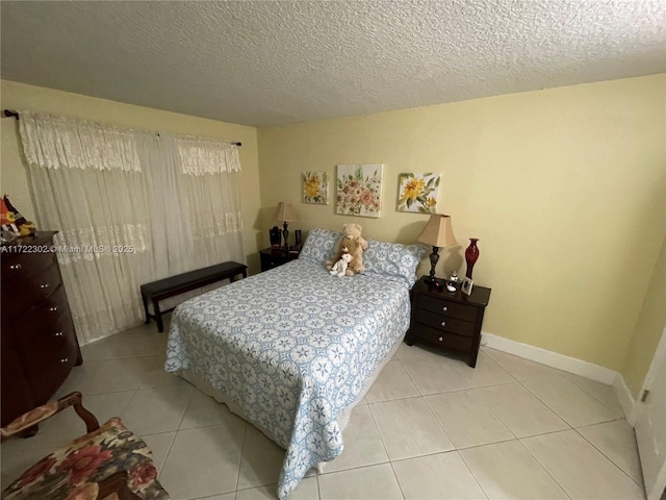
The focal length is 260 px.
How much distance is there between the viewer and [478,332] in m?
2.12

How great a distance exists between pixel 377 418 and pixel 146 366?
6.18ft

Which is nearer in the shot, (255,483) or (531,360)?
(255,483)

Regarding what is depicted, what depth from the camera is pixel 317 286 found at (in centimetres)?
224

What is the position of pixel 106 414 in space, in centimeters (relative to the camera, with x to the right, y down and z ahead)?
(-149, 108, 173)

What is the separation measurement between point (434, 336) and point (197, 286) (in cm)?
246

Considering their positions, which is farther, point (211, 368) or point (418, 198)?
point (418, 198)

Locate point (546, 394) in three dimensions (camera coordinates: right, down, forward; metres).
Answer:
(1.57, 1.06, 1.93)

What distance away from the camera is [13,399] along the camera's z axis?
146 centimetres

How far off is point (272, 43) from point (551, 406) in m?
2.83

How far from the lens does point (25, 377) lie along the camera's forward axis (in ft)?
5.00

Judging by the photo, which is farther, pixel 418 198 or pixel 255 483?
pixel 418 198

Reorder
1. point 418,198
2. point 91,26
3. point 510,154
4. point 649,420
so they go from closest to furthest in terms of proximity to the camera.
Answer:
point 91,26 < point 649,420 < point 510,154 < point 418,198

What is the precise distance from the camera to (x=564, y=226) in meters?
2.00

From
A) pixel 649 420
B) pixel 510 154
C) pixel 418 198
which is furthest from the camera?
pixel 418 198

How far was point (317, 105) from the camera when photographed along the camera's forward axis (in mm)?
2416

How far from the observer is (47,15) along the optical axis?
1084mm

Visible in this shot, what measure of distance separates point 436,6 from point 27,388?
2.84 metres

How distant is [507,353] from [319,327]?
1.88 m

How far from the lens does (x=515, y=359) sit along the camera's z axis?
7.54 ft

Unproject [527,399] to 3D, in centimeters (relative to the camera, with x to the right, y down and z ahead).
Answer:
(139, 107, 189)

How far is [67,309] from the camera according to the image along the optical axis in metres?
2.00

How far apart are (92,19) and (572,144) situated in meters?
2.85
